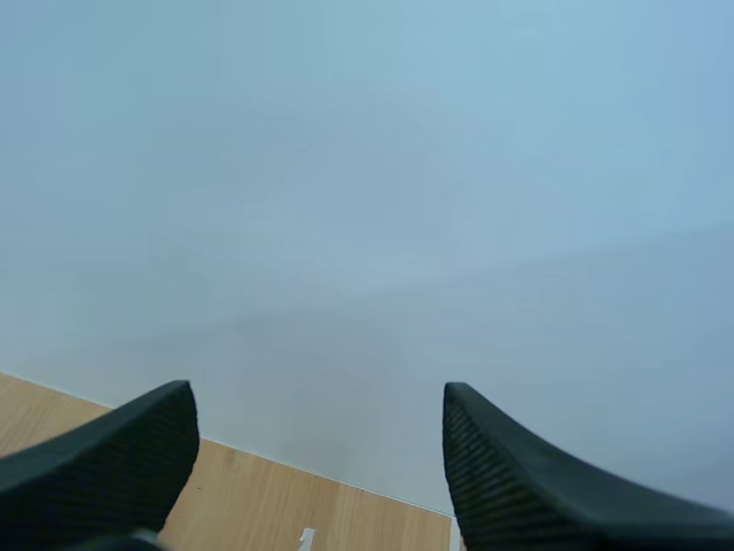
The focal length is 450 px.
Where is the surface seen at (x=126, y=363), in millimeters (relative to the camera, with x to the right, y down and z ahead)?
(-249, 85, 452)

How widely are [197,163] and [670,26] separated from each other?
0.838ft

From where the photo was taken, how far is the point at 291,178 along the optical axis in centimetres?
27.2

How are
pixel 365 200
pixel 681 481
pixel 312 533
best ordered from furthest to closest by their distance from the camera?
1. pixel 312 533
2. pixel 681 481
3. pixel 365 200

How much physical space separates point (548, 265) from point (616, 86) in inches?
4.26

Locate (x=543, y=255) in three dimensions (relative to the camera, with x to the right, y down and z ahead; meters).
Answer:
(0.106, -0.015, 0.273)

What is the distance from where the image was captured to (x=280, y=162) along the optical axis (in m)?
0.27

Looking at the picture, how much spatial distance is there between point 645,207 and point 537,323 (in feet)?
0.34

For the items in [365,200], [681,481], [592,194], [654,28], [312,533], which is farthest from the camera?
[312,533]

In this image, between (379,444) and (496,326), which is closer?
(496,326)

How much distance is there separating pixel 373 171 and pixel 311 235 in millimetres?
66

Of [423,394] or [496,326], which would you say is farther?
[423,394]

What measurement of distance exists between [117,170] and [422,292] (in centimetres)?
22.2

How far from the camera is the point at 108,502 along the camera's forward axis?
0.08 metres

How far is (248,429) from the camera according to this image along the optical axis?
19.37 inches

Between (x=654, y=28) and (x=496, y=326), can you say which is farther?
(x=496, y=326)

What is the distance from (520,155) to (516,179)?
0.01 metres

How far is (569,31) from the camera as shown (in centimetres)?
19.5

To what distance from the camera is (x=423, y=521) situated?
20.29 inches

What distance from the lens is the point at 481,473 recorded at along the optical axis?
3.38 inches

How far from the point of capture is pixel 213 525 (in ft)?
1.51

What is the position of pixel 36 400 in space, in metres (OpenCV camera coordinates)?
(-0.385, 0.138, 0.507)

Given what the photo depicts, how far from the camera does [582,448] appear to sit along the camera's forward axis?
391mm
